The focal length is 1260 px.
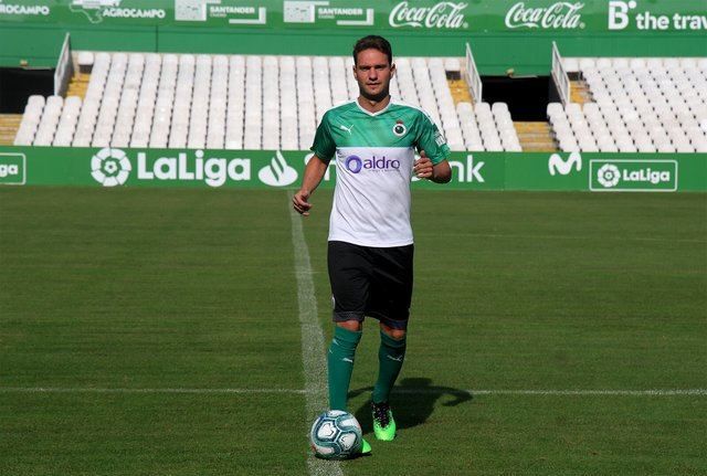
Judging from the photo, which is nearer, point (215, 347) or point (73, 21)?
point (215, 347)

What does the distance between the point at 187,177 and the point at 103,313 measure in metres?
21.6

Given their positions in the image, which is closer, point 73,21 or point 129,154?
point 129,154

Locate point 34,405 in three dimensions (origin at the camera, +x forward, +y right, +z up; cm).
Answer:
(715, -181, -96)

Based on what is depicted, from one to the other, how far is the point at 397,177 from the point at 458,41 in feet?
118

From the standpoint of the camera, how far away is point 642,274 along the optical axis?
14133 millimetres

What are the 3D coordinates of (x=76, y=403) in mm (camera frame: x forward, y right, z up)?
(7219, -1590, -952)

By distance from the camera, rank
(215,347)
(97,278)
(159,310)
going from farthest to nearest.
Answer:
(97,278) > (159,310) > (215,347)

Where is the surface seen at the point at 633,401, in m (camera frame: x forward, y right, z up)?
(7.48, 1.67, -0.97)

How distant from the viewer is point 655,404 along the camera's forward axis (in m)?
7.39

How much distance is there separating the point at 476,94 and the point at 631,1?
6.67 m

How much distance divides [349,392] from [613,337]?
3020mm

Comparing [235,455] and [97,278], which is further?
[97,278]

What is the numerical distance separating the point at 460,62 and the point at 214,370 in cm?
3446

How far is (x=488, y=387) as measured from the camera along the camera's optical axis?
25.7 feet

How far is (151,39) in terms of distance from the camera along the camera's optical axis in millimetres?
41375

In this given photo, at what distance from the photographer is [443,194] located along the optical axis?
96.8ft

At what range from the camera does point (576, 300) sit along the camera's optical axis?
11.9m

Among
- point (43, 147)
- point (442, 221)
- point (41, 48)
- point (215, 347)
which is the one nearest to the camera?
point (215, 347)

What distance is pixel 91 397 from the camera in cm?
740

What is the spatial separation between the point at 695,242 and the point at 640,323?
25.9 ft

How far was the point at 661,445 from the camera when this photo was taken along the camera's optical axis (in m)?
6.41

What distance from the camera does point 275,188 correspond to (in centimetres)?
3195
